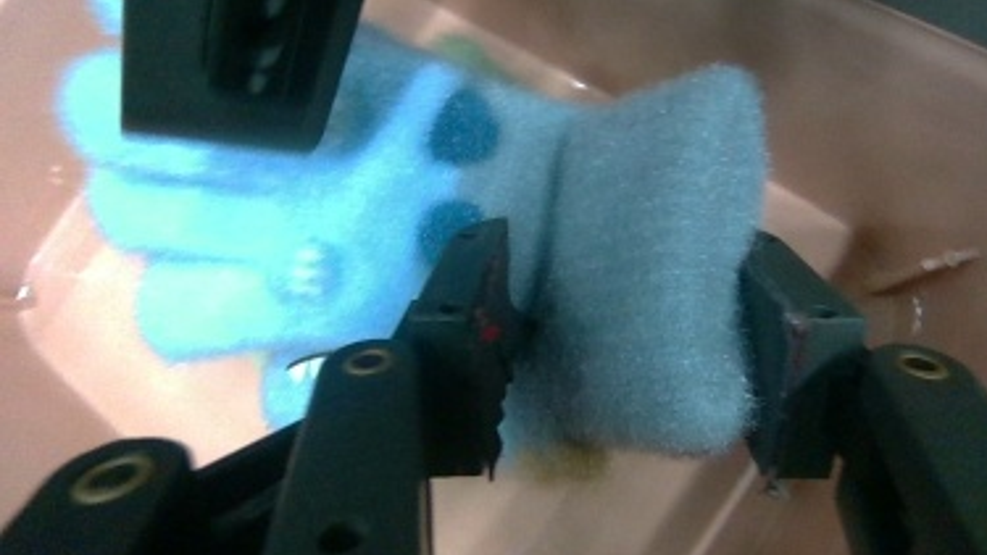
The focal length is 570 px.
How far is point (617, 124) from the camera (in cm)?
10.2
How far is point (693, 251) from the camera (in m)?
0.086
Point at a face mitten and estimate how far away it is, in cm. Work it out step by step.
Location: (288, 243)
Opposite edges: (90, 202), (735, 267)
Size in pixels = √((735 − 90)² + (267 − 202)²) = 648 px
Actual size ≈ 11.2 cm
Distance from the camera = focal length × actual size ÷ size in pixels = 570 × 11.2 ÷ 648 = 9.9 cm
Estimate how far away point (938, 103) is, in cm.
9.4
